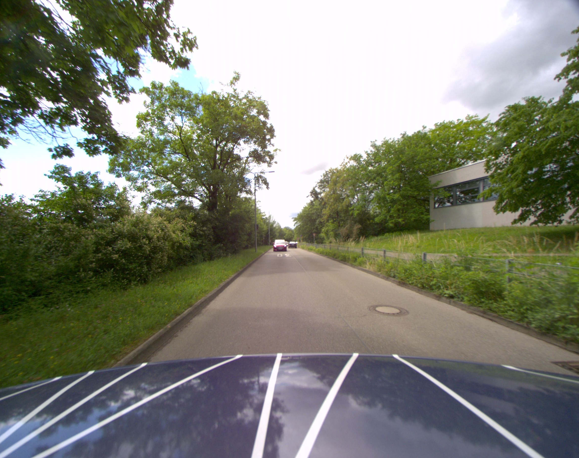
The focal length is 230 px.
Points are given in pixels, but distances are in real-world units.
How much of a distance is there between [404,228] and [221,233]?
98.1 feet

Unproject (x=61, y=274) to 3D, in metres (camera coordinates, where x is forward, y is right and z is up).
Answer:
(4.68, -5.01, -1.00)

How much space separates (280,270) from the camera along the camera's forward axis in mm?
11996

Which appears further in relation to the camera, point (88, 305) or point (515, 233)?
point (515, 233)

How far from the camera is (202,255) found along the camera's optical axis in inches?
513

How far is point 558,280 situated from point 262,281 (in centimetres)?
755

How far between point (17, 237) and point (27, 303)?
201cm

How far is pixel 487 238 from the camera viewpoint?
17244mm

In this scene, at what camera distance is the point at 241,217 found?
671 inches

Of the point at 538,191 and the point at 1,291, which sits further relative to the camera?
the point at 538,191

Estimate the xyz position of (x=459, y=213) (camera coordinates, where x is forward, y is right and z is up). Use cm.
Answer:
(2878, 2076, 180)

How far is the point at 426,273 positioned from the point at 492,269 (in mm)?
1417

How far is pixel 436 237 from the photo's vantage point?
874 inches

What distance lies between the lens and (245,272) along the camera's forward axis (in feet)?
36.4

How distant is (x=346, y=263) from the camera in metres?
13.3

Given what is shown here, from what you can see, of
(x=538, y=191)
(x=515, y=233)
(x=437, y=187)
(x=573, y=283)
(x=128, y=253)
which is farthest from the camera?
(x=437, y=187)

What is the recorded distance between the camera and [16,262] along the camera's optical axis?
3.94 meters

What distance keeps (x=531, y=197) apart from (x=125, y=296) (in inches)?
754

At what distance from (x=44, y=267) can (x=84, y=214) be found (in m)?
1.97

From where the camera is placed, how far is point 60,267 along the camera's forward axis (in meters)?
5.41

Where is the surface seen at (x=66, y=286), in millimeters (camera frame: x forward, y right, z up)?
(4921, -5162, -1320)

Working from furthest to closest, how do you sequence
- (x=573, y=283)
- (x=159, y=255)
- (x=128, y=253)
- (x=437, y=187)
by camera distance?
(x=437, y=187) → (x=159, y=255) → (x=128, y=253) → (x=573, y=283)

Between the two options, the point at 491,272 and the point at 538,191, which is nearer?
the point at 491,272
